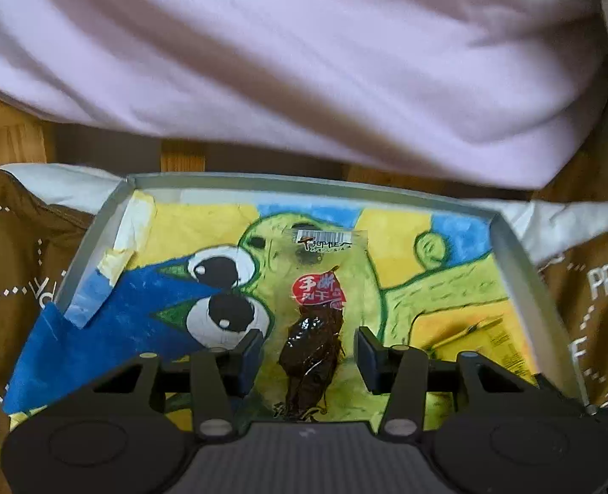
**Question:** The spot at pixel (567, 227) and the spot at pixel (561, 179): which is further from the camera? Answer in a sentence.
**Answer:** In this photo, of the spot at pixel (567, 227) and the spot at pixel (561, 179), the more distant one is the spot at pixel (561, 179).

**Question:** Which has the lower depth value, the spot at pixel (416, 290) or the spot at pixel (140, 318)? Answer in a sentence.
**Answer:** From the camera's viewpoint, the closer of the spot at pixel (416, 290) and the spot at pixel (140, 318) is the spot at pixel (140, 318).

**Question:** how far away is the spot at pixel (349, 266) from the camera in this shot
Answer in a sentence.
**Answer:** Measured from the camera, the spot at pixel (349, 266) is 23.6 cm away.

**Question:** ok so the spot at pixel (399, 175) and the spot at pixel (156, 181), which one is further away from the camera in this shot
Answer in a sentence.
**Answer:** In terms of distance to the camera, between the spot at pixel (399, 175) and the spot at pixel (156, 181) the larger belongs to the spot at pixel (399, 175).

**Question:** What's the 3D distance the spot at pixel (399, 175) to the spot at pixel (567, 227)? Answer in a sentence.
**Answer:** In the real scene, the spot at pixel (399, 175) and the spot at pixel (567, 227) are separated by 19.6 cm, point to point.

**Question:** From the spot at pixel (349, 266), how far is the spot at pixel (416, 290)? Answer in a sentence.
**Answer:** As the crow flies, the spot at pixel (349, 266) to the spot at pixel (416, 290) is 5.5 cm.

